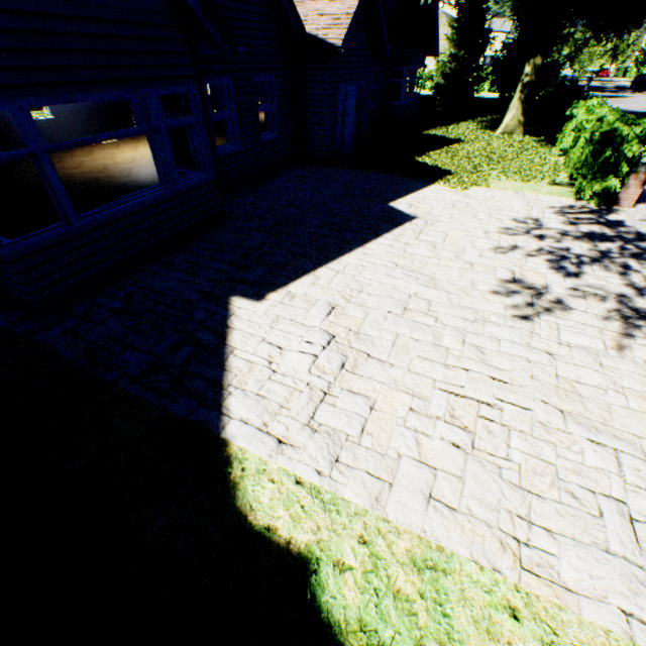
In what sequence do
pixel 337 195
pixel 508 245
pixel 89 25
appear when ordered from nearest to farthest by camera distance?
pixel 89 25, pixel 508 245, pixel 337 195

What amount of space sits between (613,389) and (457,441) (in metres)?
2.17

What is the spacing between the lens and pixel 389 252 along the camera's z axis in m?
6.41

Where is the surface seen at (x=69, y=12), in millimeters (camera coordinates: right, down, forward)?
(-3230, -3949, 4109)

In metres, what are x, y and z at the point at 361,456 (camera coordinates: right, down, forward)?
(0.38, 1.30, 3.14)

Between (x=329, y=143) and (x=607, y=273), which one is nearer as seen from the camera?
(x=607, y=273)

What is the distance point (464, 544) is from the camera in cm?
258

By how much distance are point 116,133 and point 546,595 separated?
7385 millimetres

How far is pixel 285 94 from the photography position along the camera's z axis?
1030cm

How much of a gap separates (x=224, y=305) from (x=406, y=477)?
3.52 metres

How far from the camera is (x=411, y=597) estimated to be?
7.63ft

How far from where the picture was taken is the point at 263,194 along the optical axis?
9070 mm

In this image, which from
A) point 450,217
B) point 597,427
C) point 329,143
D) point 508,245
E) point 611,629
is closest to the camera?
point 611,629

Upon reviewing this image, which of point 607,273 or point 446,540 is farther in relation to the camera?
point 607,273

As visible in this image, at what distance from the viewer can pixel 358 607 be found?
7.48ft

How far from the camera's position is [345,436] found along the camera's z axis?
3.30 m

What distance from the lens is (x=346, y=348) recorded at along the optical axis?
4.30 metres

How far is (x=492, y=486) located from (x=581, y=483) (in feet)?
2.73

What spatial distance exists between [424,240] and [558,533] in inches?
215

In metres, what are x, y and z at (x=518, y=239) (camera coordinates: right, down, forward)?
(4.19, -1.79, 6.93)

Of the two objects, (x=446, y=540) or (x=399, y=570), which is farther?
(x=446, y=540)

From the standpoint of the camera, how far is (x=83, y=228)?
4.97 metres

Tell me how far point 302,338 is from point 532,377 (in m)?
2.92
